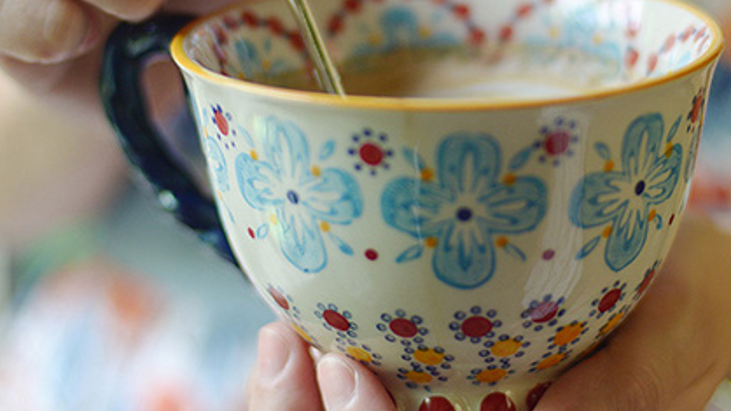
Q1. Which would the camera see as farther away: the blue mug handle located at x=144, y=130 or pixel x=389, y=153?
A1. That's the blue mug handle located at x=144, y=130.

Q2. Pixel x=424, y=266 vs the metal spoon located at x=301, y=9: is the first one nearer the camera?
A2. Yes.

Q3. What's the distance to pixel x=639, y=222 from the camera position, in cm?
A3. Somewhere near 23.4 cm.

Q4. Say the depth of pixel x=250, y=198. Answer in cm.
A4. It's roughly 23.3 cm from the lens.

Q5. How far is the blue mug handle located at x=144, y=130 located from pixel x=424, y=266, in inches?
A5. That's roughly 3.4 in.

